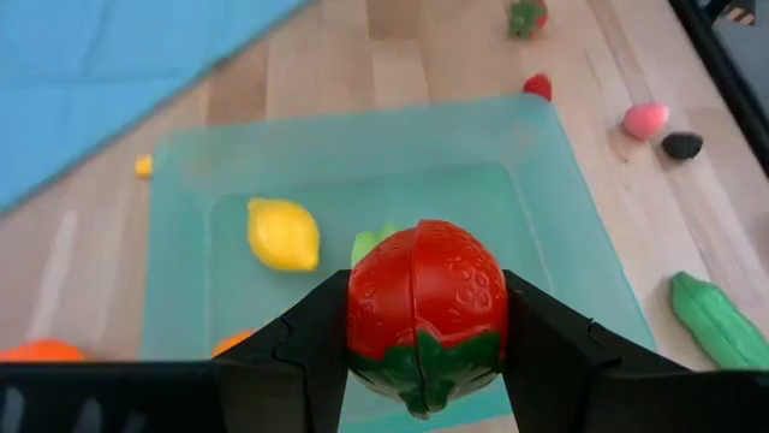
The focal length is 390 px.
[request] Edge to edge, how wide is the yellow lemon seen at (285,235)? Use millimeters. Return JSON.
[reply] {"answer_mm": 45}
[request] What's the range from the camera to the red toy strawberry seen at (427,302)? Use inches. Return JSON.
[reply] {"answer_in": 3.3}
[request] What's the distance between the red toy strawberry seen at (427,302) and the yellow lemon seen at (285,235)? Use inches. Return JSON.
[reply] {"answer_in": 6.8}
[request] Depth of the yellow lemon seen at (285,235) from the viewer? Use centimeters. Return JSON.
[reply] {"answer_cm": 24.0}
